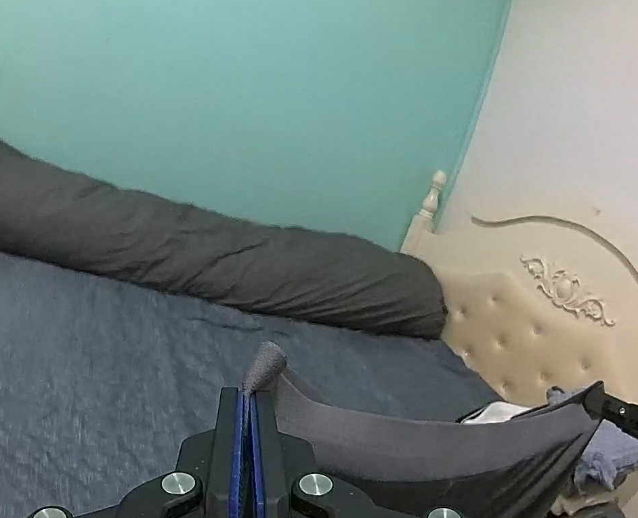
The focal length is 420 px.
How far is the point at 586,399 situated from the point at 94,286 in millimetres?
932

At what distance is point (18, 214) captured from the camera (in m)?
0.787

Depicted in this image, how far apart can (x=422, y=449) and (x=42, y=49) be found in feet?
4.410

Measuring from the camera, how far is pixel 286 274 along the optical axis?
1.158 m

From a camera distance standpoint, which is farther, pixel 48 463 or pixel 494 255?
pixel 494 255

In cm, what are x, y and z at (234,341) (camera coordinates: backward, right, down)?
(-94.3, -19.3, 19.1)

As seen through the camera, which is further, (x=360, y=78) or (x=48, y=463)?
(x=360, y=78)

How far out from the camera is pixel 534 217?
1209 millimetres

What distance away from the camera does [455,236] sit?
148.5cm

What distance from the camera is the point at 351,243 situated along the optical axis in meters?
1.362

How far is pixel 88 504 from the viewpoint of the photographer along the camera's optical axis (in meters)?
0.378

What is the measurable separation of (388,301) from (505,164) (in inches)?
28.65

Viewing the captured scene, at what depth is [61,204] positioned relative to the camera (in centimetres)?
86.3

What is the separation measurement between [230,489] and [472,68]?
183.9 centimetres

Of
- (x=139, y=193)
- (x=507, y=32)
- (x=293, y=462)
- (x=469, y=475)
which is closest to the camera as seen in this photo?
(x=293, y=462)

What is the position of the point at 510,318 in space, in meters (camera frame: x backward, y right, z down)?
(-1.198, 0.599, 0.170)

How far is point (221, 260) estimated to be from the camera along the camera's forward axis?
107.9 cm

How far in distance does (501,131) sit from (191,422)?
1.515 m

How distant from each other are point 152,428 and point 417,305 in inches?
38.08

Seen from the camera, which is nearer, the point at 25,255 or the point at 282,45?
the point at 25,255

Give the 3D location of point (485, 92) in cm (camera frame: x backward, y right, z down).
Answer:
(-161.7, 73.9, -71.5)

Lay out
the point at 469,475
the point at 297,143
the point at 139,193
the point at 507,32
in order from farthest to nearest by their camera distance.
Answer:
the point at 507,32, the point at 297,143, the point at 139,193, the point at 469,475

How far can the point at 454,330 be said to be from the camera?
1.375 meters
